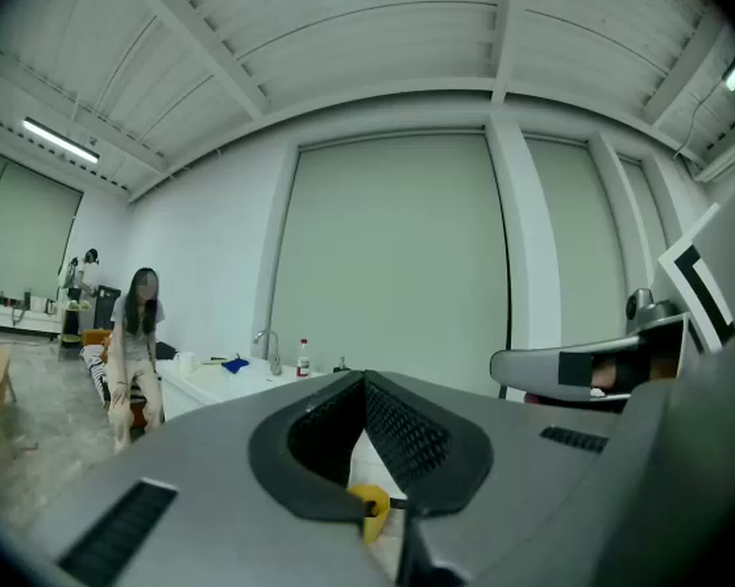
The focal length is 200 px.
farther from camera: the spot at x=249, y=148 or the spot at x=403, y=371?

the spot at x=249, y=148

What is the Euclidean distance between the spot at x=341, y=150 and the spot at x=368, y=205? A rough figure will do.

2 feet

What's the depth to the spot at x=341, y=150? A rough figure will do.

5 feet

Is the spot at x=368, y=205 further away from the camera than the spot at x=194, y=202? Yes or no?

no

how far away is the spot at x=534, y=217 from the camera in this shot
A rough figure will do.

3 feet

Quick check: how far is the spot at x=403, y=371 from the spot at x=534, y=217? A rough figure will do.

4 feet

